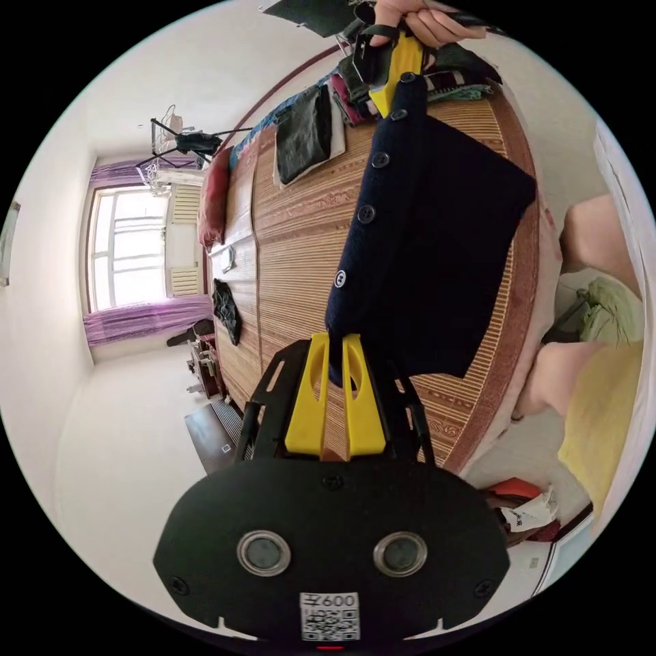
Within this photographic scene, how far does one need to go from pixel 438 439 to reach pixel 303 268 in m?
0.74

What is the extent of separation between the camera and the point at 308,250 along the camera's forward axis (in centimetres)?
63.9

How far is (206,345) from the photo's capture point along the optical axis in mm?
2524

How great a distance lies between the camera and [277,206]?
0.67m

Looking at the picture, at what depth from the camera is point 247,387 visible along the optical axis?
1485 millimetres

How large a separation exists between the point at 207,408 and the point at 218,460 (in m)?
0.88

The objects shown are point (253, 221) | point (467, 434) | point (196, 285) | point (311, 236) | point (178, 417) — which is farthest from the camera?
point (196, 285)

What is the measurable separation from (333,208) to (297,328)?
18.83 inches

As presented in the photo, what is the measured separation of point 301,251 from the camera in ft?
2.18

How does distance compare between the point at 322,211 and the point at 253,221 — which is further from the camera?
the point at 253,221

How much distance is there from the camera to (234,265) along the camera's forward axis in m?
1.10

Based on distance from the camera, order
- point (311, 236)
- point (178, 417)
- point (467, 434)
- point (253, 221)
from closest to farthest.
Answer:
point (467, 434) < point (311, 236) < point (253, 221) < point (178, 417)

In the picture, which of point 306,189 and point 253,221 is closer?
point 306,189

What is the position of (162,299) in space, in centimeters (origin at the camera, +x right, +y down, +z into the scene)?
(-367.9, -74.3, 326.7)

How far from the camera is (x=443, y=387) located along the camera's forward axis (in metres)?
0.44

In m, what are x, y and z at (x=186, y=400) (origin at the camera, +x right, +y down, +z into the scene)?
(-2.136, 0.986, 2.295)

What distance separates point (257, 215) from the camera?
796 mm

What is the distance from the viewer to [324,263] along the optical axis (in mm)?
608

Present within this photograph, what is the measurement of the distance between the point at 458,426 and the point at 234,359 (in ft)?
5.26

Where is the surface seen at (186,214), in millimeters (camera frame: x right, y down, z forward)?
(-3139, -2605, 3050)

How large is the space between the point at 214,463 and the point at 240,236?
2034mm

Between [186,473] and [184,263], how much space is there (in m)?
4.00

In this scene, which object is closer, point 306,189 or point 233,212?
point 306,189
